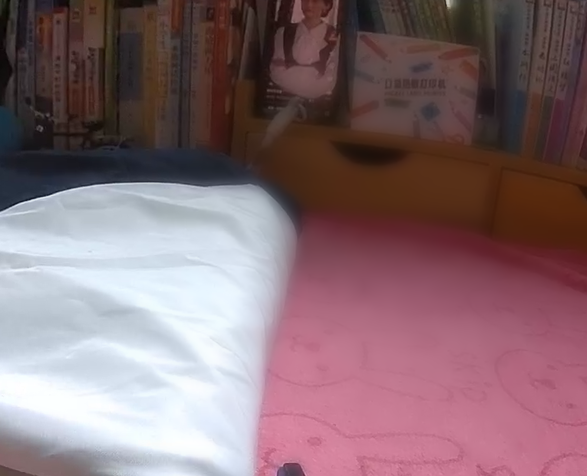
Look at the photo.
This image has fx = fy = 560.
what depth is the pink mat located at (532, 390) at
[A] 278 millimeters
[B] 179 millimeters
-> A
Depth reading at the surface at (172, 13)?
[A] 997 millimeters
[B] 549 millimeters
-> B
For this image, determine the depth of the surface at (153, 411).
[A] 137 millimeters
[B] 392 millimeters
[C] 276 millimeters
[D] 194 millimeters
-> A
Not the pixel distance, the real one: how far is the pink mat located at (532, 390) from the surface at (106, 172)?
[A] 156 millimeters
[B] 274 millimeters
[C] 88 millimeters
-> B
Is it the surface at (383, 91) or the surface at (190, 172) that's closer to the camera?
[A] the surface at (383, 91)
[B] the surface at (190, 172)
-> B
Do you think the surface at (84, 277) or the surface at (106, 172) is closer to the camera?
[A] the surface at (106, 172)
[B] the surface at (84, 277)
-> B
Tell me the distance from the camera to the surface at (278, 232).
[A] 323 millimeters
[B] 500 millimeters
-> A
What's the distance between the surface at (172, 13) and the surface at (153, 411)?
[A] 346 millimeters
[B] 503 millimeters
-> B
